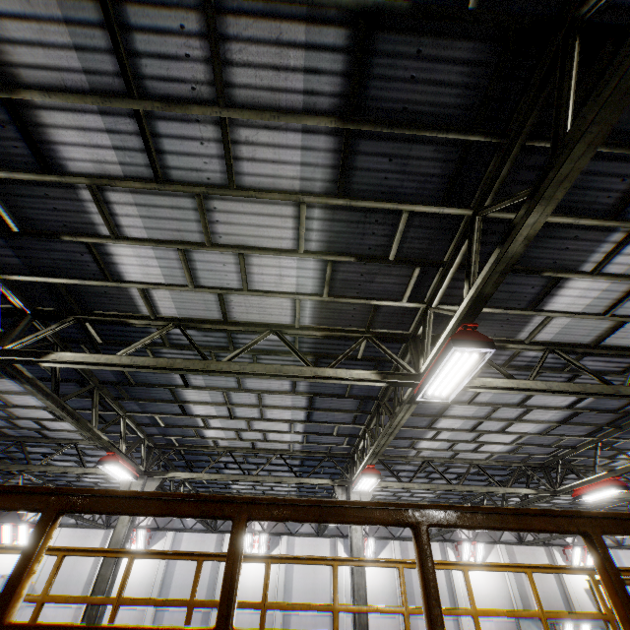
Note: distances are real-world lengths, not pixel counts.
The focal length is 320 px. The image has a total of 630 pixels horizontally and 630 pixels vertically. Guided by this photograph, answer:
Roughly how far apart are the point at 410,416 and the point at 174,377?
6.76 meters

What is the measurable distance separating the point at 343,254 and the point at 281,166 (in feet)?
5.25

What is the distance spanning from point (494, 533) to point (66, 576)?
3005cm

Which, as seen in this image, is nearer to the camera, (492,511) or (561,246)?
(492,511)

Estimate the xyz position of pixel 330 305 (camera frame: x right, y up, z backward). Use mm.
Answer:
(287, 176, -5926)

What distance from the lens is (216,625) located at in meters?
1.44

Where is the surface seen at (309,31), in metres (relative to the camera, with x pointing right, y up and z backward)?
(-0.05, 2.72, -3.02)

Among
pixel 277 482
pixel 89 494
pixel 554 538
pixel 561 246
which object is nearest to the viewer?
pixel 89 494

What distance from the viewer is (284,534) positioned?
2288 centimetres

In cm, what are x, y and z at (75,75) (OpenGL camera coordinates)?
(-253, 253, -333)

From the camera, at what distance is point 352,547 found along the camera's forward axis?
10.1 metres

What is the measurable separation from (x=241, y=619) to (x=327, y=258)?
83.4 ft

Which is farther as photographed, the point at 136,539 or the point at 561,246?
the point at 136,539

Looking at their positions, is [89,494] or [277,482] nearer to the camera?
[89,494]

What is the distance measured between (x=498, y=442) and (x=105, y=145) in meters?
13.2

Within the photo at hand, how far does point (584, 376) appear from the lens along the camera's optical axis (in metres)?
7.59

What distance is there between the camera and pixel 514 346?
255 inches

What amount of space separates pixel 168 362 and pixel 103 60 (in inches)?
166

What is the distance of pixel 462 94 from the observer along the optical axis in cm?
338

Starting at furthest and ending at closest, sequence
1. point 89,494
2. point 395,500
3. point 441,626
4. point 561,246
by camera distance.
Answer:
point 395,500 → point 561,246 → point 89,494 → point 441,626

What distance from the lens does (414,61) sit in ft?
10.4

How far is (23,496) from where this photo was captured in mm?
1702

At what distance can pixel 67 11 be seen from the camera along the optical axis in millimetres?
2959
